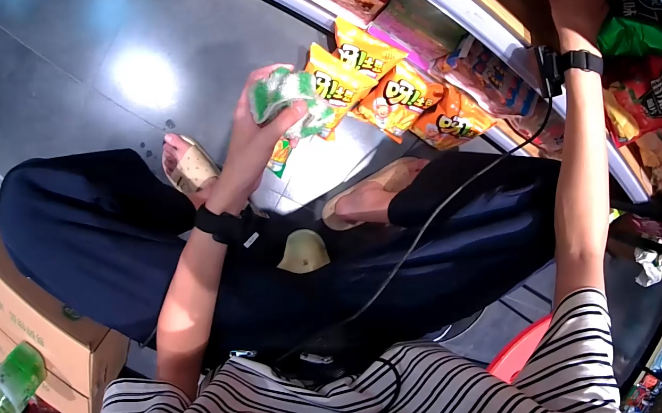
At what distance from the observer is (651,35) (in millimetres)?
219

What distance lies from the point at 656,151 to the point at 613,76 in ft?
0.680

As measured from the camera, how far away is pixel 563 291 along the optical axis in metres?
0.300

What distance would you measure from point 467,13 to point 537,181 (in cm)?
24.3

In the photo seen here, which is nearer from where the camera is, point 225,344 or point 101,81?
point 225,344

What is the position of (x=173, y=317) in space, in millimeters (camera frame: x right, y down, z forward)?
(-202, 141, 364)

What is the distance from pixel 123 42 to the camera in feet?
1.980

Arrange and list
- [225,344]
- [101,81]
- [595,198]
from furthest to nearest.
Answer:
[101,81]
[225,344]
[595,198]

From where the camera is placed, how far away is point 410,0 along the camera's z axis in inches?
19.31

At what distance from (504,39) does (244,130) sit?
35.5 centimetres

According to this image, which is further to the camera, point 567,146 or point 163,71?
point 163,71

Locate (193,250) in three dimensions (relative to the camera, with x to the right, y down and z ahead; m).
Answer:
(-0.163, 0.053, 0.358)

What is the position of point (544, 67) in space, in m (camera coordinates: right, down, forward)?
(0.257, -0.169, 0.311)

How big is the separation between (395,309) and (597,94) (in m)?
0.382

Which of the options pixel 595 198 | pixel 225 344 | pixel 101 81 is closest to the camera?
pixel 595 198

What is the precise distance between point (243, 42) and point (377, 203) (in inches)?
19.07

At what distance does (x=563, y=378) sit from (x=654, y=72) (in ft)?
1.447

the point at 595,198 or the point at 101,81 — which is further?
the point at 101,81

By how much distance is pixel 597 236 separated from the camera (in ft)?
0.929

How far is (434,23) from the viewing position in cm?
50.8

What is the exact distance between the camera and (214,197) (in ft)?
1.164

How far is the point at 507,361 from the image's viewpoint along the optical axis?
17.91 inches

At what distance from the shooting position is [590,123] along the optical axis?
0.275 m
